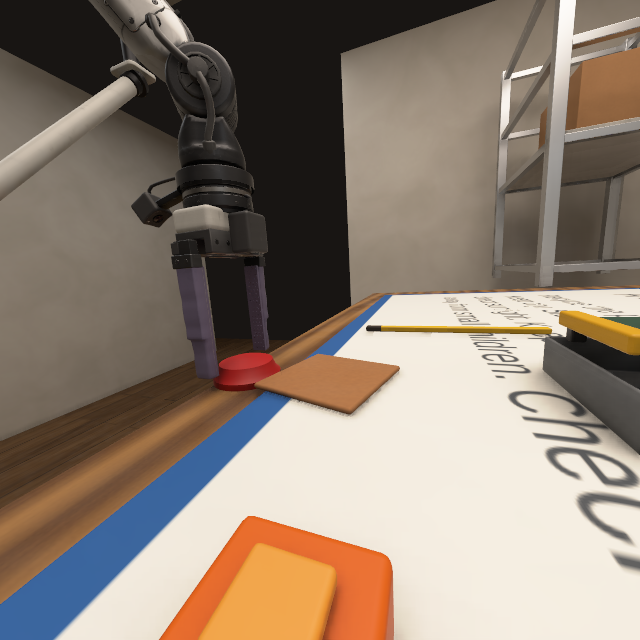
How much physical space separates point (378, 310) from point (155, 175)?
117.78 inches

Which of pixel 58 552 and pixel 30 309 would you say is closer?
pixel 58 552

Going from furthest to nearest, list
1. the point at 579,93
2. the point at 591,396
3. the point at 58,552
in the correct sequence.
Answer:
the point at 579,93 > the point at 591,396 > the point at 58,552

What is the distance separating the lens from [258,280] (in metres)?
0.318

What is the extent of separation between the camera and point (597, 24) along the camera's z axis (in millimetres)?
1405

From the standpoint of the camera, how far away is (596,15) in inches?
55.14

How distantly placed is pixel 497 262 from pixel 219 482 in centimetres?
183.6

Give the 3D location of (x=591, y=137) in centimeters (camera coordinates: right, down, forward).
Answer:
(84.3, -56.7, 86.2)

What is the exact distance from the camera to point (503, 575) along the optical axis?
0.280 feet

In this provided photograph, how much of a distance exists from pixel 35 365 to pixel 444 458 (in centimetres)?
260.1

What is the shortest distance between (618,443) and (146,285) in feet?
9.963

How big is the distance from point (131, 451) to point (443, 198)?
80.03 inches

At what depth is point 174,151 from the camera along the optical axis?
2.868 meters

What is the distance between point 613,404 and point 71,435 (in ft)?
7.844

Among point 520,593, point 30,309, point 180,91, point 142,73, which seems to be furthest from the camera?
point 30,309

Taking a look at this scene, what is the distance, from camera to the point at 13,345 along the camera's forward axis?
1743 mm

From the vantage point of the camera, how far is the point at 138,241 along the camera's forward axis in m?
2.508

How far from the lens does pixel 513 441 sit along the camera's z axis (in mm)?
148

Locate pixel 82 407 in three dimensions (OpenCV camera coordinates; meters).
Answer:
(-1.789, 0.659, 2.091)

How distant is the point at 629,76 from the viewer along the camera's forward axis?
3.136ft

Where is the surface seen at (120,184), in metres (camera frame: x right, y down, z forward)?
(-1.694, -1.151, 2.357)

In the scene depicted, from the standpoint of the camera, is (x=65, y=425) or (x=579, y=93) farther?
(x=65, y=425)

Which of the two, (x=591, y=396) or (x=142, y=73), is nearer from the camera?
(x=591, y=396)
